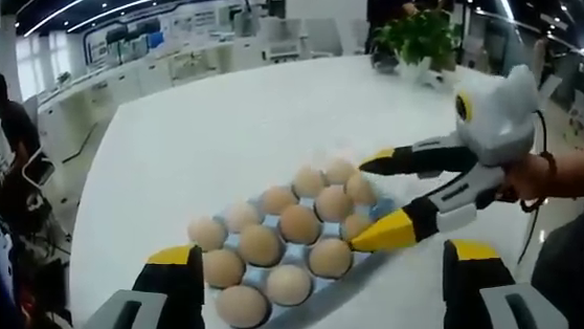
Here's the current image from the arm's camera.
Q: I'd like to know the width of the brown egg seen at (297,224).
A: approximately 4.5 centimeters
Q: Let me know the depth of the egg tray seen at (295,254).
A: approximately 20.0 centimeters
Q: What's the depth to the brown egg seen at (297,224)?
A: approximately 22.0 centimeters
